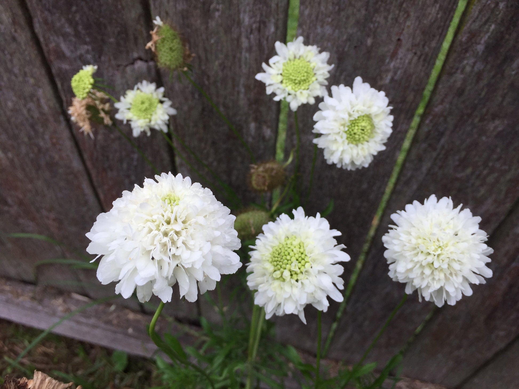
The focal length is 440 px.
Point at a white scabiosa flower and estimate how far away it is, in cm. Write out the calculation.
Location: (165, 240)
Endpoints: (86, 249), (237, 233)
Apparent size = √((237 − 86)² + (249 − 233)²) = 152 px
Physical size ≈ 5.4 cm
Depth = focal length × physical size / apparent size = 440 × 5.4 / 152 = 15.6 cm
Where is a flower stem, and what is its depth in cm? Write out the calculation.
Location: (221, 116)
Endpoints: (184, 71), (255, 162)
Apparent size = √((255 − 184)² + (162 − 71)²) = 115 px
Physical size ≈ 5.7 cm
Depth = focal length × physical size / apparent size = 440 × 5.7 / 115 = 21.8 cm
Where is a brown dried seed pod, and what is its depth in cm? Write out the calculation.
Location: (266, 176)
Endpoints: (248, 182), (284, 170)
Apparent size = √((284 − 248)² + (182 − 170)²) = 38 px
Physical size ≈ 2.0 cm
Depth = focal length × physical size / apparent size = 440 × 2.0 / 38 = 23.2 cm
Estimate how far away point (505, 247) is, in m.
0.244
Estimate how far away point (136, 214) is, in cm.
15.4
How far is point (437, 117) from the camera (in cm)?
21.7
